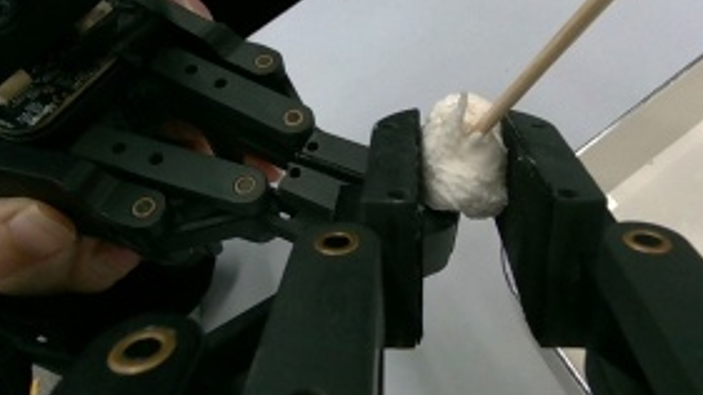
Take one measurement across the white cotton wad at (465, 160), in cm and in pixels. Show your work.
Real size ≈ 2.2 cm
Endpoints: (465, 93), (465, 216)
Size in pixels = 216 - 93 = 123 px
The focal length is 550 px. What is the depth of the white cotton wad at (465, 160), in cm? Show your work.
Depth = focal length * real size / size in pixels = 550 * 2.2 / 123 = 9.8 cm
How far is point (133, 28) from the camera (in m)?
0.144
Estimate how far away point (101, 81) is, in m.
0.134
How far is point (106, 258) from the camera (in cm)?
14.9
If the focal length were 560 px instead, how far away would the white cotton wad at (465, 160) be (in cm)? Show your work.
Depth = focal length * real size / size in pixels = 560 * 2.2 / 123 = 10.0 cm
